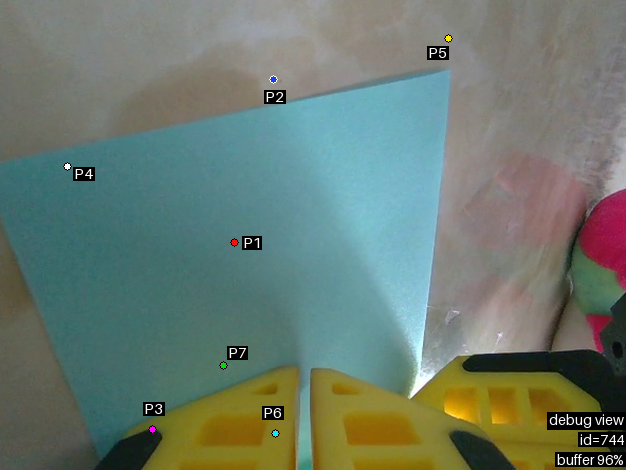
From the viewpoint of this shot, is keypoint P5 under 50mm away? no
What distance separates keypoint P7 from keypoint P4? approximately 45mm
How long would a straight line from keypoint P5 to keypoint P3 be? approximately 104mm
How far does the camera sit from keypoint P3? approximately 65mm
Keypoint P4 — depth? approximately 48mm
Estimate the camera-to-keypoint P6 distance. approximately 64mm
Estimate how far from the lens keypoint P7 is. approximately 77mm
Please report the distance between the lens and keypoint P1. approximately 71mm
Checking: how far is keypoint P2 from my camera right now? approximately 67mm
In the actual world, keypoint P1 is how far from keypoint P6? approximately 31mm
